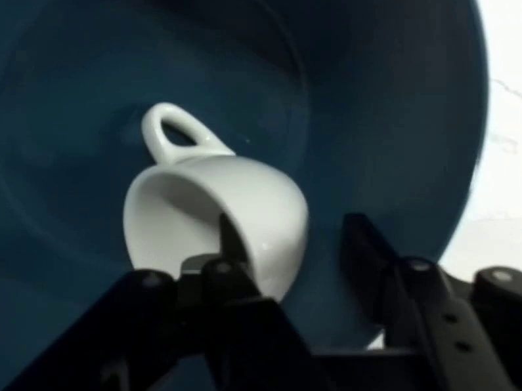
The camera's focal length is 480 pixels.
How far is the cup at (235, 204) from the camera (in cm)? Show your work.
Physical size ~ 6.3 cm
Edges: (132, 181), (307, 221)
Size in the image = sqrt((307 - 132)**2 + (221 - 181)**2) = 180 px
Depth = focal length * physical size / size in the image = 480 * 6.3 / 180 = 16.8 cm
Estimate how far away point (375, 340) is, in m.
0.177
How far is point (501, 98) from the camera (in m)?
0.224
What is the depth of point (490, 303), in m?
0.116
